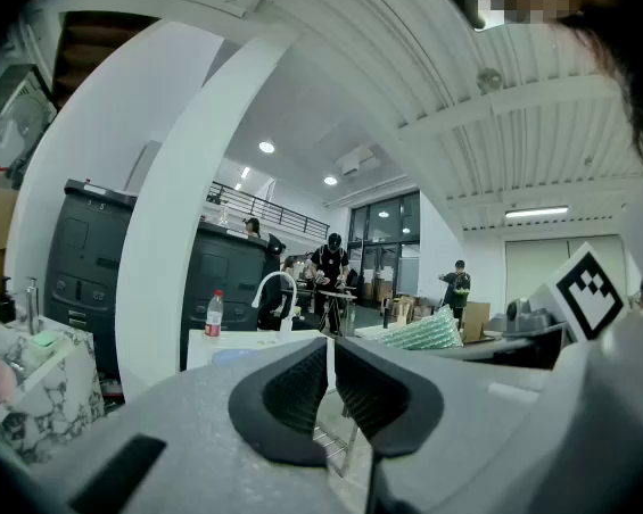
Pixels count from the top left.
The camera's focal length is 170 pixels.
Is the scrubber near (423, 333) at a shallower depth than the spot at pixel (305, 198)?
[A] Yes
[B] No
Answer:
[A]
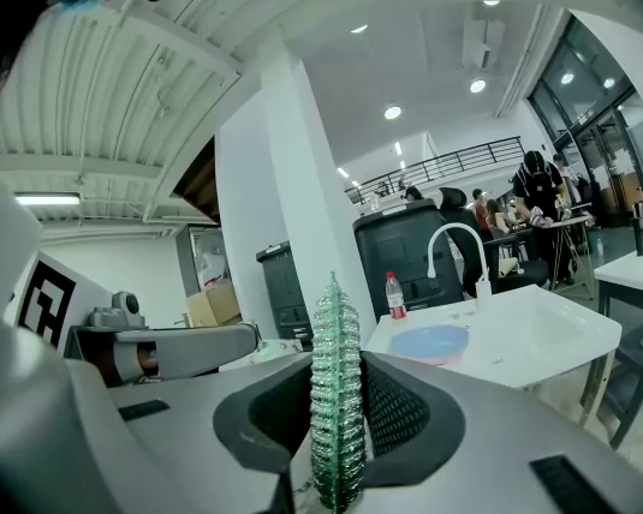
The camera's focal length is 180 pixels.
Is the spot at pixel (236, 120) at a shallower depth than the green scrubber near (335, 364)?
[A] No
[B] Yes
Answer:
[A]
